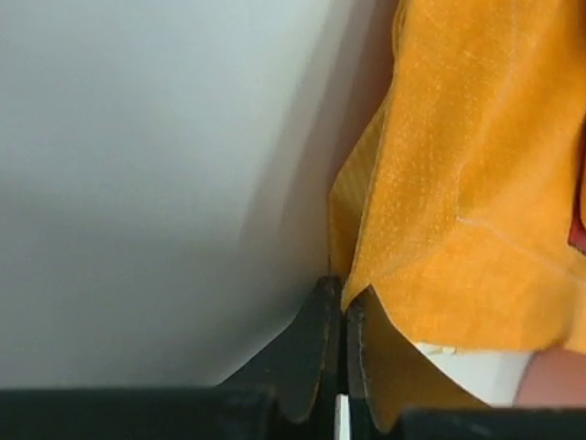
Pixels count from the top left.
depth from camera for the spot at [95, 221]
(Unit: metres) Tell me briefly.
Measured from the camera, the spot at [95, 221] is 0.093 metres away.

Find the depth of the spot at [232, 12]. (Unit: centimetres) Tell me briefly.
From the viewpoint of this photo, the spot at [232, 12] is 10.3 centimetres away.

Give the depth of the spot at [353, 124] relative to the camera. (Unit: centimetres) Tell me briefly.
The spot at [353, 124] is at a depth of 13.6 centimetres.

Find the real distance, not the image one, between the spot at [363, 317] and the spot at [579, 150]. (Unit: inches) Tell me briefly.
The distance from the spot at [363, 317] to the spot at [579, 150] is 7.7 inches.

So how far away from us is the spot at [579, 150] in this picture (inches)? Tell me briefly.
The range from the camera to the spot at [579, 150] is 10.0 inches.

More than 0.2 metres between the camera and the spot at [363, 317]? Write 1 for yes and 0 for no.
0

